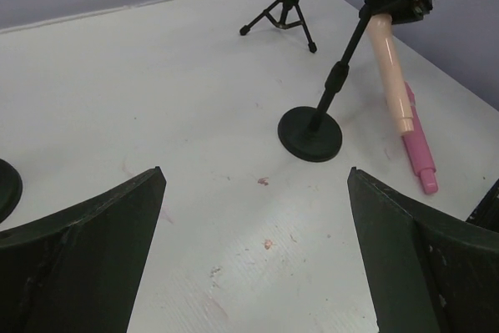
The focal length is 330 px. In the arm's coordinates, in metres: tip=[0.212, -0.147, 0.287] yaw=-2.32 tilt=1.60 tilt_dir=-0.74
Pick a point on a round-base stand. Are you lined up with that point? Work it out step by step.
Round-base stand: at (320, 145)
Going straight down, the gripper lands at: (209, 318)
Offset right in the picture ≈ 0.143 m
Offset up in the picture ≈ 0.250 m
Picture right, in the arm's axes = (cos(yaw), sin(yaw)) = (cos(-2.32), sin(-2.32)) = (-0.681, -0.732)
Picture up, in the arm's axes = (-sin(yaw), cos(yaw)) = (0.732, -0.681)
Move = offset right × picture right + offset up × picture up = 0.143 × (-0.681, -0.732) + 0.250 × (0.732, -0.681) = (0.086, -0.275) m
New position = tip + move = (0.212, -0.147) + (0.086, -0.275) = (0.298, -0.422) m
Distance to move = √(0.086² + (-0.275)²) = 0.288 m
Lined up (within 0.02 m)? 0.288 ≥ 0.02, so no
